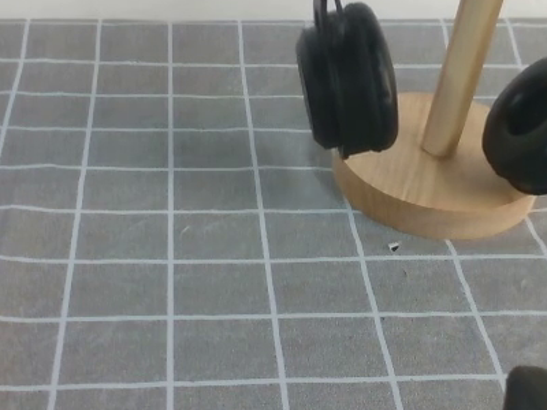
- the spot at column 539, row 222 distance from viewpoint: 18 inches
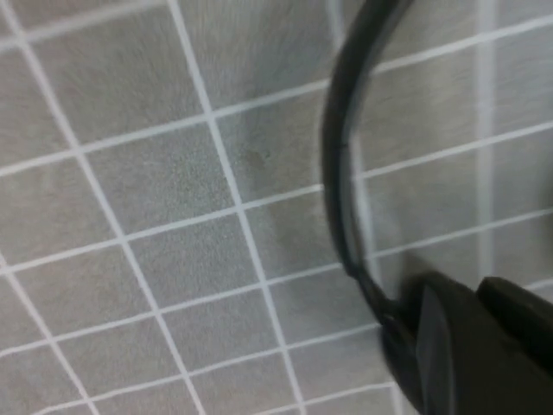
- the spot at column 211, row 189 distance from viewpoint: 8 inches
